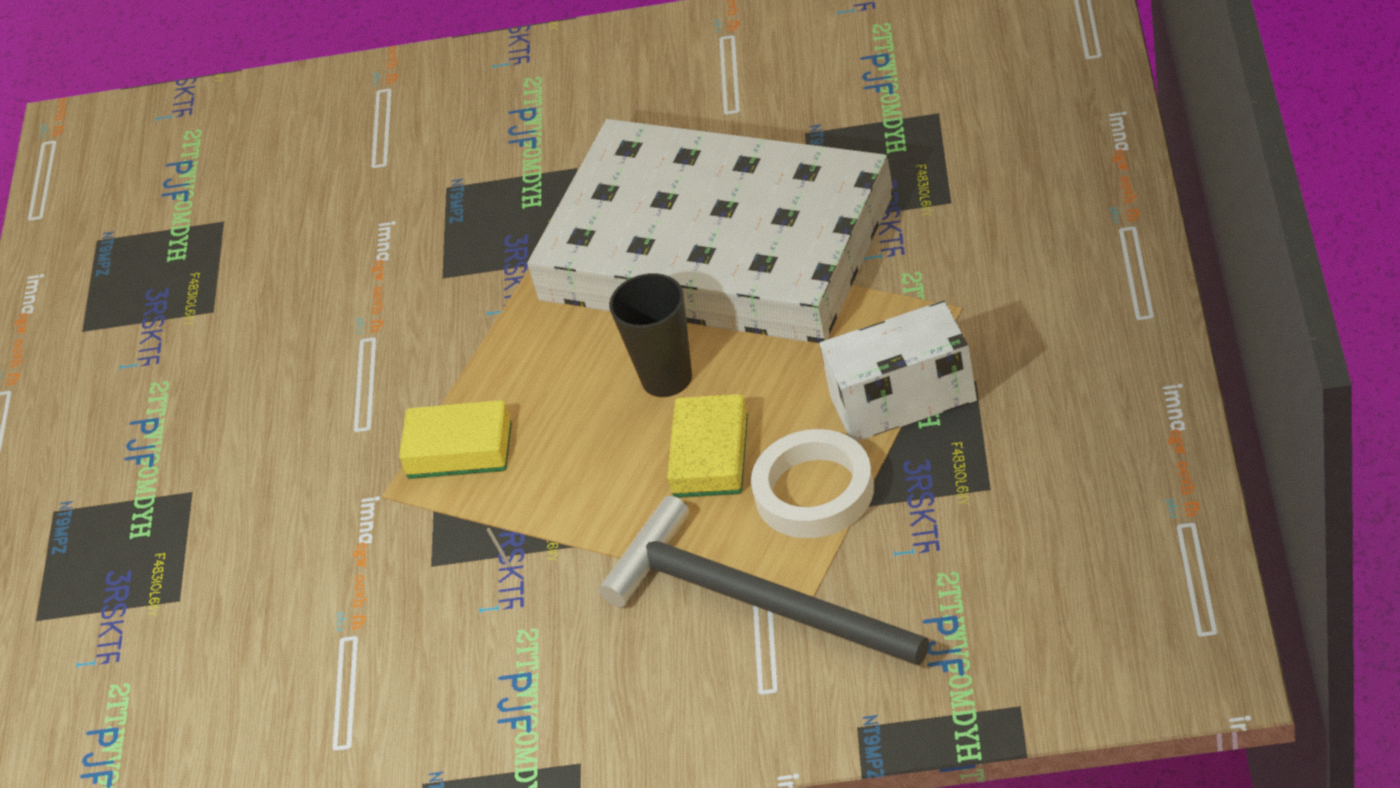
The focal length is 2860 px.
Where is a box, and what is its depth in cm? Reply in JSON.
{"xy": [716, 226], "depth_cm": 270.9}
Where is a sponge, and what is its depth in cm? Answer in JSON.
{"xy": [455, 439], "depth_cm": 260.7}
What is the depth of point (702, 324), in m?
2.696
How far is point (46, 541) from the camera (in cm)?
265.6
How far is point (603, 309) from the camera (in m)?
2.733
